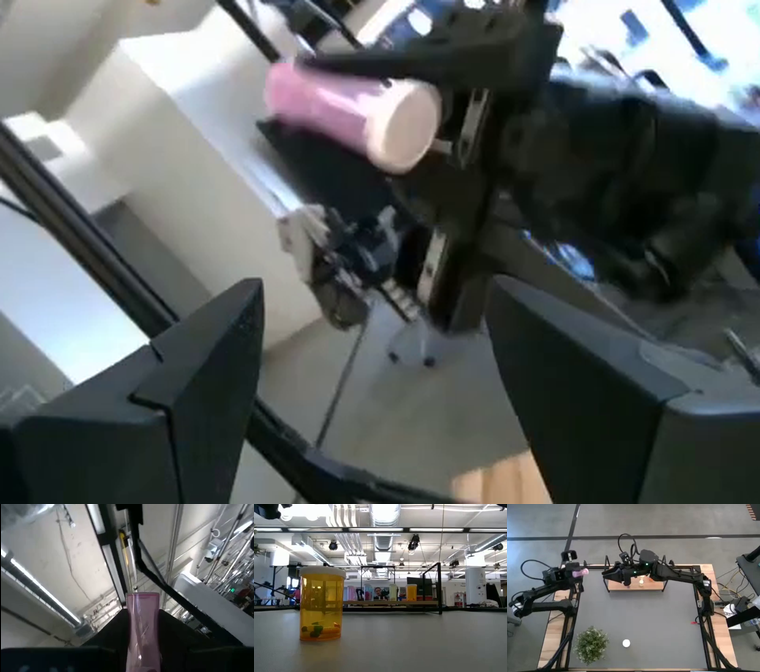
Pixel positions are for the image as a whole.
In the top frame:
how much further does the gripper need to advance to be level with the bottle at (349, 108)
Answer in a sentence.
The bottle at (349, 108) lies ahead of the gripper tips, along the gripper axis, by 9.3 centimeters.
